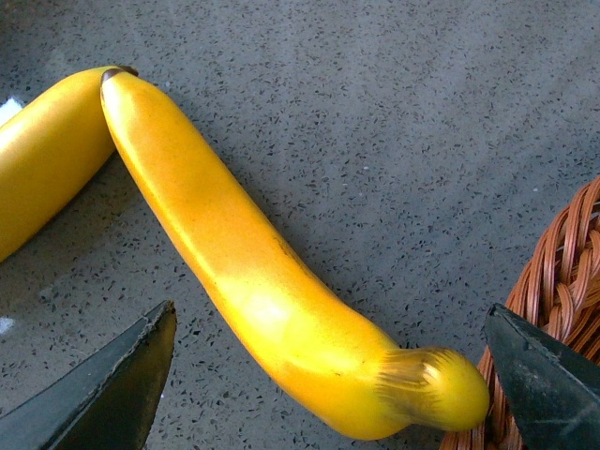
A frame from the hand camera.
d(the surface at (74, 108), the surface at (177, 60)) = 7.9 cm
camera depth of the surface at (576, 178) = 20.1 cm
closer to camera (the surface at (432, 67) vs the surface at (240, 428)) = the surface at (240, 428)
